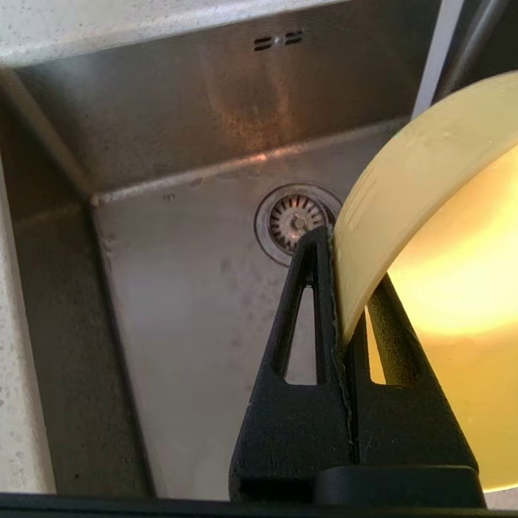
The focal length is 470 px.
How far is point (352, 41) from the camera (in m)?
0.471
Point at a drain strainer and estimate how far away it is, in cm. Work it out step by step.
Location: (298, 207)
Edges: (261, 245), (322, 188)
Size in pixels = sqrt((322 - 261)**2 + (245 - 188)**2) = 83 px
Physical size ~ 10.6 cm
Depth = focal length * physical size / size in pixels = 470 * 10.6 / 83 = 60.0 cm
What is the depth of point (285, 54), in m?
0.457
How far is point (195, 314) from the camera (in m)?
0.514
